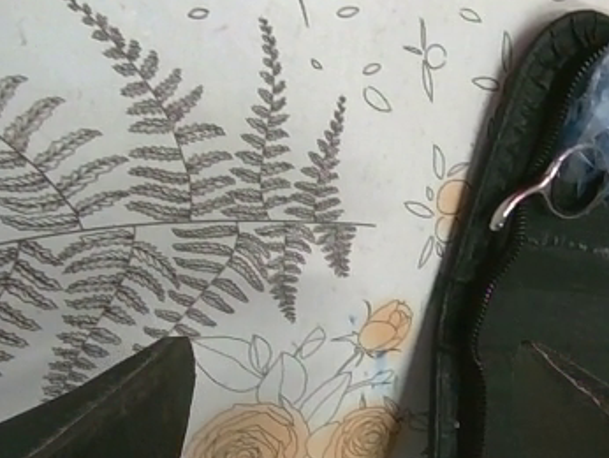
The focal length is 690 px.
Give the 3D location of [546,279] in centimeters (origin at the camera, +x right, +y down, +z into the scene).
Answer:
(7.9, 1.6, 22.0)

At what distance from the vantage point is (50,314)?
15.9 centimetres

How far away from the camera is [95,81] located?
0.149 m

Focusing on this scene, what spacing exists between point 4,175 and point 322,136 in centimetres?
7.4

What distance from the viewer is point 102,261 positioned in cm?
16.0

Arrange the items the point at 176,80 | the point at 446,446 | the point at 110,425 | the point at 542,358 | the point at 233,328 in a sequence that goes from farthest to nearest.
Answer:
the point at 446,446 > the point at 233,328 > the point at 176,80 > the point at 542,358 > the point at 110,425

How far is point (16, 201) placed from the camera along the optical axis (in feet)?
0.487

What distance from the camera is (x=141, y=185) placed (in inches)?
6.28

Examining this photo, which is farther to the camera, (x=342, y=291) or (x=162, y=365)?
(x=342, y=291)

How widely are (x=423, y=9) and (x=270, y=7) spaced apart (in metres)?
0.043

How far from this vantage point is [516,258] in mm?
211

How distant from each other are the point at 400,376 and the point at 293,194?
74 mm

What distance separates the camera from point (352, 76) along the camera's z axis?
6.91 inches

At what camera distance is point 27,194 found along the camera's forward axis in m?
0.149

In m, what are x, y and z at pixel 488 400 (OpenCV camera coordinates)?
(0.056, 0.052, 0.203)

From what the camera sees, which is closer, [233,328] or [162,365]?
[162,365]

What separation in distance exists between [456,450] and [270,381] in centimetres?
6.3

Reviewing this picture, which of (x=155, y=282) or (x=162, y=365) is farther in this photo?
(x=155, y=282)

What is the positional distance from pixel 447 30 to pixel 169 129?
7.9 cm

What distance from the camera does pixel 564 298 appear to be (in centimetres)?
22.7

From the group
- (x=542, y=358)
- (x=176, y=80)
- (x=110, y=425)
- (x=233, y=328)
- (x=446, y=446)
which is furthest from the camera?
(x=446, y=446)

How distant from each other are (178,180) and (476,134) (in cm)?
8.8

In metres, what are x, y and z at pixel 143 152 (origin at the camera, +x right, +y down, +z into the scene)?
(-0.035, -0.017, 0.158)
